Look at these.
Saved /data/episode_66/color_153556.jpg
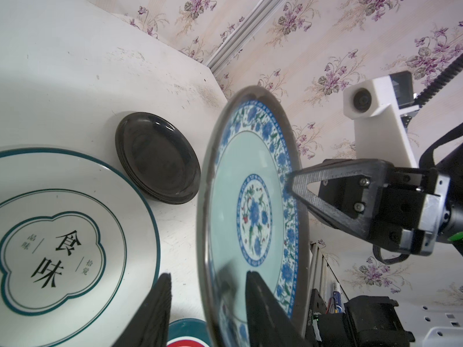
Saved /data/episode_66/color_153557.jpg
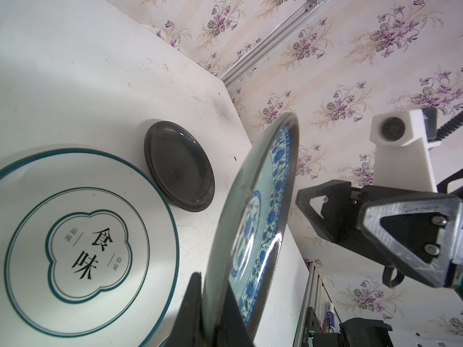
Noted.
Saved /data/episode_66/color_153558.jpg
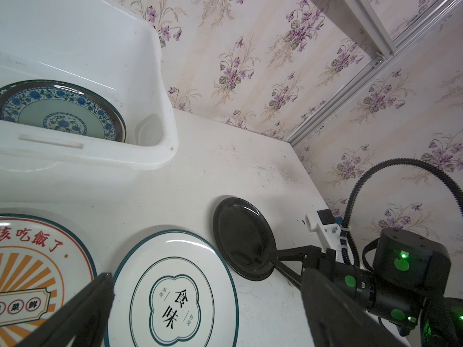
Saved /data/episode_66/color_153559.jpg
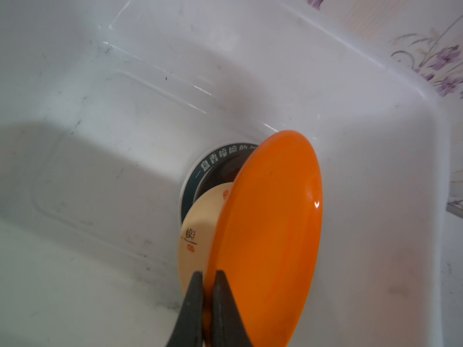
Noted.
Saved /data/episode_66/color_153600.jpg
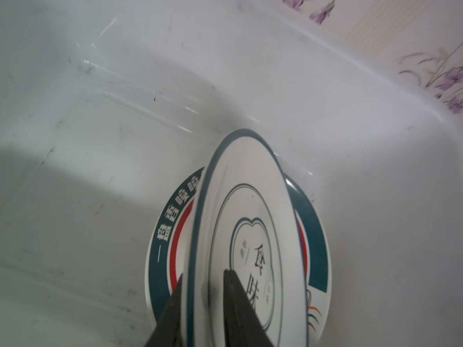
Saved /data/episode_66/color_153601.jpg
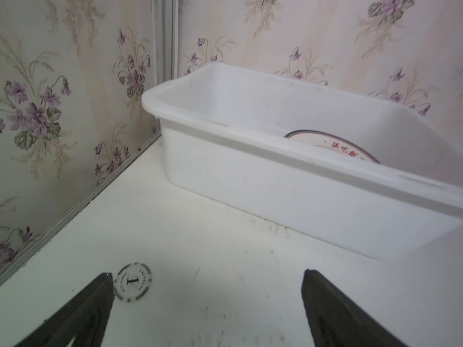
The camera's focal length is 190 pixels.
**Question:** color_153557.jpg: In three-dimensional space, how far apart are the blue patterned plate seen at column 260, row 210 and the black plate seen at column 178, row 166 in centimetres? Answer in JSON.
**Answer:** {"value_cm": 18.9}

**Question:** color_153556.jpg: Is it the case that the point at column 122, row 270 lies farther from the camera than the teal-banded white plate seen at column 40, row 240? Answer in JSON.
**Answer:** {"value": true}

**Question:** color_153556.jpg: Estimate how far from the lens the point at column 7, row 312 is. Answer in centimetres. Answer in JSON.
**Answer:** {"value_cm": 11.6}

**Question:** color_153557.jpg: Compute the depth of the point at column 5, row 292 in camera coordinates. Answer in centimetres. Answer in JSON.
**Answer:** {"value_cm": 11.1}

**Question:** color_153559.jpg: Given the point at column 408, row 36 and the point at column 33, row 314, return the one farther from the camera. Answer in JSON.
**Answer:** {"value": "point at column 408, row 36"}

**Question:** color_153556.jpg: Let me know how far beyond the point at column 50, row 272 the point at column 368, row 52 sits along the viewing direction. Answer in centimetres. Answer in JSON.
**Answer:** {"value_cm": 45.9}

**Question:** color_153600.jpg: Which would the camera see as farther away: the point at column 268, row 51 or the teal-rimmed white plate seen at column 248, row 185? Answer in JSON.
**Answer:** {"value": "point at column 268, row 51"}

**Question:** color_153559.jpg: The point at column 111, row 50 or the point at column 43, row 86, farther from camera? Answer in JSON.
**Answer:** {"value": "point at column 111, row 50"}

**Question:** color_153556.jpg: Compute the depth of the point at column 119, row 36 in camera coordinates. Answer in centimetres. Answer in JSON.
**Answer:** {"value_cm": 36.9}

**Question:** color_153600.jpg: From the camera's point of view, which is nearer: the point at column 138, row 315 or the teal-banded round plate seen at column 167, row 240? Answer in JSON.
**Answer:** {"value": "teal-banded round plate seen at column 167, row 240"}

